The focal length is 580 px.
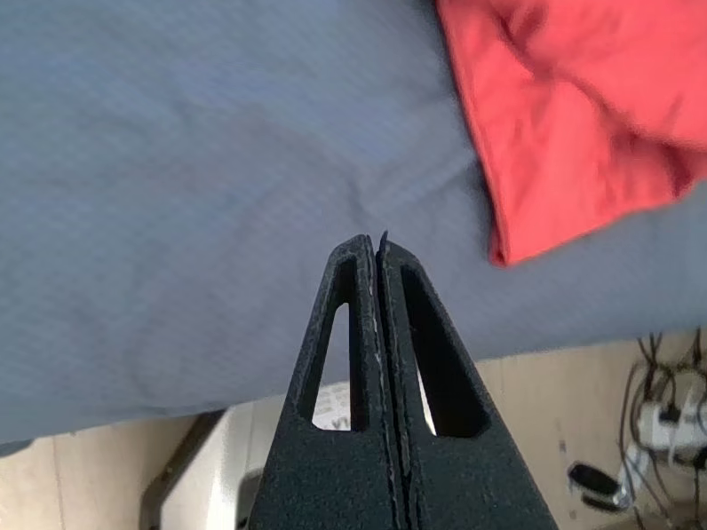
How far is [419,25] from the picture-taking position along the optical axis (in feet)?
1.216

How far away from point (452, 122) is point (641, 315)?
25.0 centimetres

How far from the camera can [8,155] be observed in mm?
260

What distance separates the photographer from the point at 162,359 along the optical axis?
12.29 inches

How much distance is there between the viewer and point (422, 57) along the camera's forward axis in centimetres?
36.9

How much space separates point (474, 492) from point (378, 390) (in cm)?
2.2

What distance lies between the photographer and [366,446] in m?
0.081

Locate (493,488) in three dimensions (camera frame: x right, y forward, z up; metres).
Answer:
(0.018, 0.076, -0.029)

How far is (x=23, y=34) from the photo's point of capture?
26.3 centimetres

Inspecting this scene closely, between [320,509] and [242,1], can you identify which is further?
[242,1]

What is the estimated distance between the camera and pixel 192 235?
30.4 cm

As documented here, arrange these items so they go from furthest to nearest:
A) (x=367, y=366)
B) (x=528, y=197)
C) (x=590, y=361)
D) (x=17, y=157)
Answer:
(x=590, y=361), (x=528, y=197), (x=17, y=157), (x=367, y=366)

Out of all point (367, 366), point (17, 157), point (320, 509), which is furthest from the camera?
point (17, 157)

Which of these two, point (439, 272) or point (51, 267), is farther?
point (439, 272)

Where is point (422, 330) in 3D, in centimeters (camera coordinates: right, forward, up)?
(1.2, 10.9, -1.2)

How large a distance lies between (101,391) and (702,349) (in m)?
1.358

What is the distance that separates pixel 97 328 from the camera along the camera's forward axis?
0.290 metres

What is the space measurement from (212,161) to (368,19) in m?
0.134

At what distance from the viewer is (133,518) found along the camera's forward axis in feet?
2.673

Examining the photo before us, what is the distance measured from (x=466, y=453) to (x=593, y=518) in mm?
1267

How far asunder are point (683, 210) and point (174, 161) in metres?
0.422

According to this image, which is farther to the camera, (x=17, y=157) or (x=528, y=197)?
(x=528, y=197)

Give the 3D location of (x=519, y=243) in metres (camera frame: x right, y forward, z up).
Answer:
(0.106, 0.383, 0.014)
